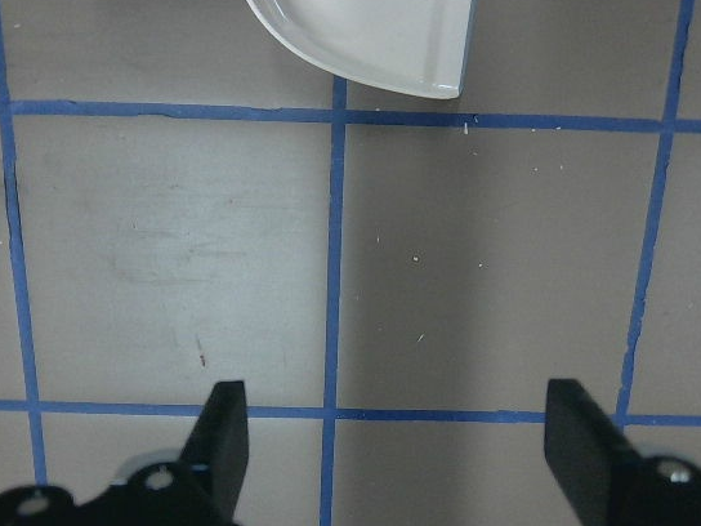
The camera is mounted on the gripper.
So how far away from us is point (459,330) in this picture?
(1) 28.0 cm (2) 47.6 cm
(2) 47.6 cm
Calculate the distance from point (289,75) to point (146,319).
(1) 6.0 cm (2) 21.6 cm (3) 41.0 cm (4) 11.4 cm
(2) 21.6 cm
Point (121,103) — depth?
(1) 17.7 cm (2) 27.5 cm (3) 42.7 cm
(3) 42.7 cm
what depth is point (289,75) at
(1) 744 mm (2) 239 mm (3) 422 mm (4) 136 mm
(3) 422 mm
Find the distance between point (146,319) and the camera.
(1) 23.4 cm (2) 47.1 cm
(2) 47.1 cm
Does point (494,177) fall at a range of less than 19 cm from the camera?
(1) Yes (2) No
(2) No
